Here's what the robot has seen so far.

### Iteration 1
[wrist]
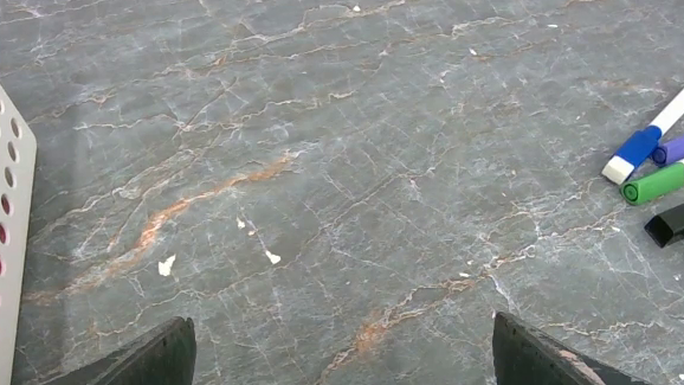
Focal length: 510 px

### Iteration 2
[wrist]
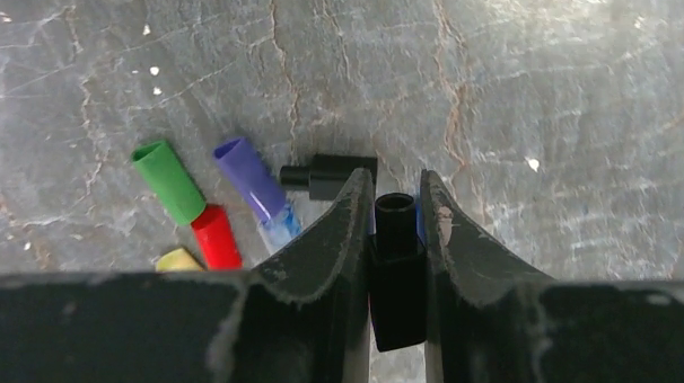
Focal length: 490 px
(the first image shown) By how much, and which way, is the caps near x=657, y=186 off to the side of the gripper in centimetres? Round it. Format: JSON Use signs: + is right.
{"right_cm": 15}
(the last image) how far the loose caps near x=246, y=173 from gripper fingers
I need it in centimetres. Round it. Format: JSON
{"value_cm": 5}
